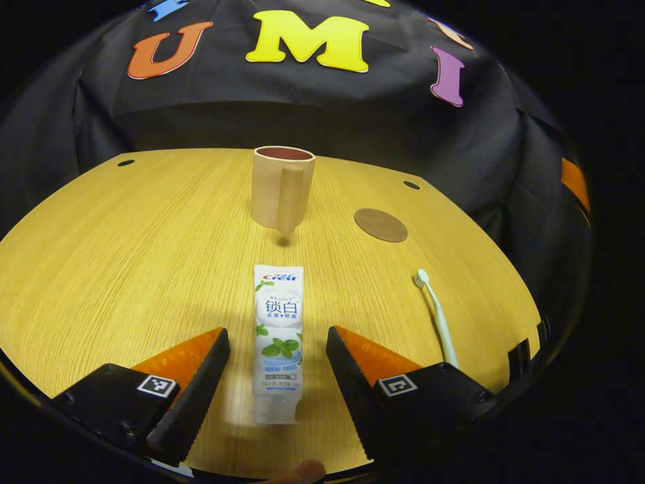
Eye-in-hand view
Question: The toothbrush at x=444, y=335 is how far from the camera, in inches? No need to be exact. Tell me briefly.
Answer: Measured from the camera, the toothbrush at x=444, y=335 is 7in away.

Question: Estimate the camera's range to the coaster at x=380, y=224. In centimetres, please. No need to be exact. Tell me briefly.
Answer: The coaster at x=380, y=224 lies at roughly 32cm from the camera.

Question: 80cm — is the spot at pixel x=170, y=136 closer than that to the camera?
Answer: yes

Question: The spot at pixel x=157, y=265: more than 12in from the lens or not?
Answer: no

